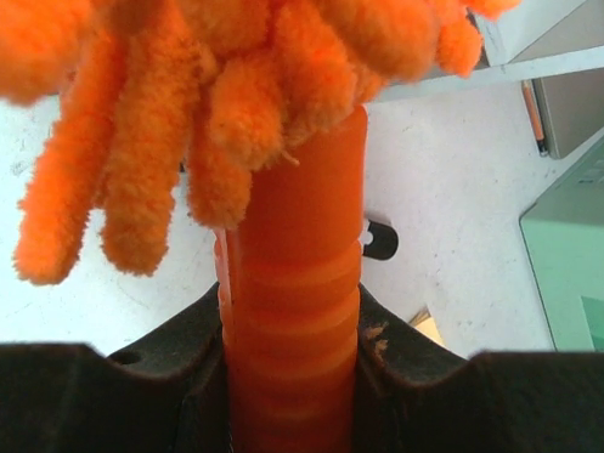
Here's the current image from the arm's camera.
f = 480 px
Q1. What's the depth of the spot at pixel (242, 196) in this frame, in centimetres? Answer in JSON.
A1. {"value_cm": 6.3}

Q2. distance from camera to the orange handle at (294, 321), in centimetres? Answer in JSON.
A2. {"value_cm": 7.8}

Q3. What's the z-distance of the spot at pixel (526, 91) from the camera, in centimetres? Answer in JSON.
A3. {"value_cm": 45.7}

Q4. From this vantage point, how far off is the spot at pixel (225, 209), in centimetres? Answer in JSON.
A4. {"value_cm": 6.2}

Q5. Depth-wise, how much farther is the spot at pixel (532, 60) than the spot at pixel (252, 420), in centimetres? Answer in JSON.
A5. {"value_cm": 15.8}

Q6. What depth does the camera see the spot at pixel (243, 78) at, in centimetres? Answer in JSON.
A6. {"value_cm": 5.6}

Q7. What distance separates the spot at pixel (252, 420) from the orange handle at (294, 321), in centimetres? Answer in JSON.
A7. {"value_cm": 2.3}

